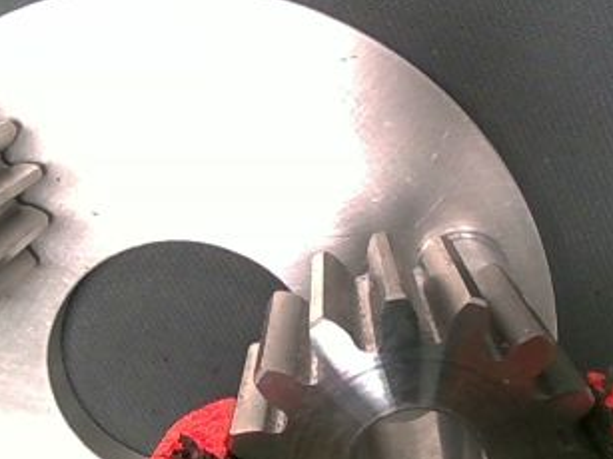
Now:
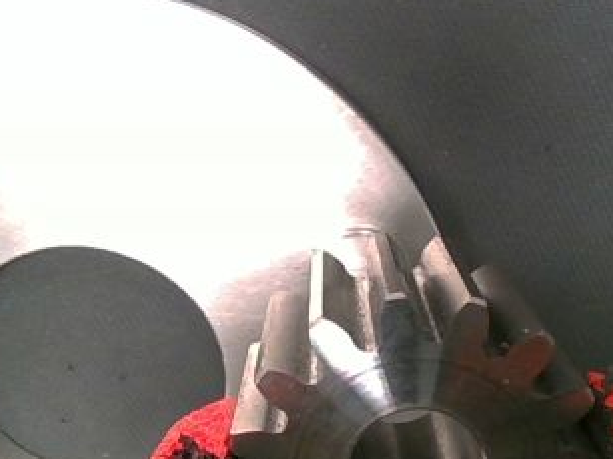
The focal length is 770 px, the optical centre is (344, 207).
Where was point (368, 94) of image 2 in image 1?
[474, 101]
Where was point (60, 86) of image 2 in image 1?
[182, 84]
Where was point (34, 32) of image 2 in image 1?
[160, 30]
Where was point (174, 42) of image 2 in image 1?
[295, 45]
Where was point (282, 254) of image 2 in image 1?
hidden
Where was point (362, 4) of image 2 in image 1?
[474, 14]
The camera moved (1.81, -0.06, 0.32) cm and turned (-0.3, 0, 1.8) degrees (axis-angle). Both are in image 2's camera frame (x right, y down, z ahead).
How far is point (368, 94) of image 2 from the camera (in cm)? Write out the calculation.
Same point in image 1: (474, 101)
Lens distortion: small
Corrected for the turn = (474, 101) rotated by (0.3, 0, -1.8) degrees = (471, 93)
Shift in x = 471 − 368 = 103 px
Pixels from centre = 471 − 344 = 127 px
Depth = (focal length × move right − pixels from centre × move ahead) / shift = (770 × 1.81 − 127 × 0.32) / 103 = (1393.7 − 40.64) / 103 = 1353.06 / 103 = 13.1 cm
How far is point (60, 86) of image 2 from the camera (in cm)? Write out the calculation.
Same point in image 1: (182, 84)
Lens distortion: small
Corrected for the turn = (182, 84) rotated by (0.3, 0, -1.8) degrees = (178, 85)
Shift in x = 178 − 60 = 118 px
Pixels from centre = 178 − 344 = -166 px
Depth = (focal length × move right − pixels from centre × move ahead) / shift = (770 × 1.81 − (-166) × 0.32) / 118 = (1393.7 − (-53.12)) / 118 = 1446.82 / 118 = 12.3 cm
